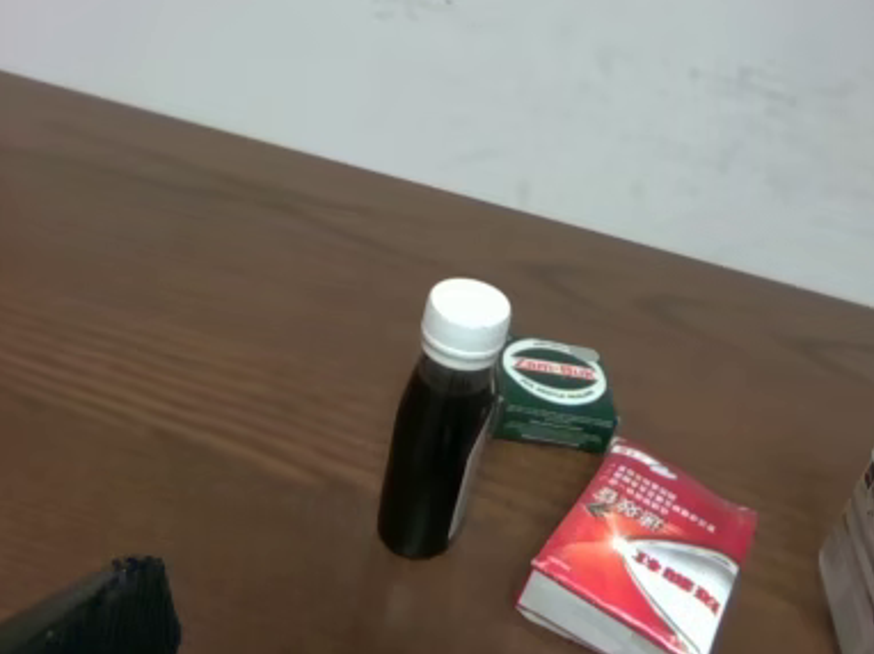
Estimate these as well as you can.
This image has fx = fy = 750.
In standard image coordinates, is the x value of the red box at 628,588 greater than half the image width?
yes
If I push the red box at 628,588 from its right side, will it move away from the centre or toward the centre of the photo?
toward the centre
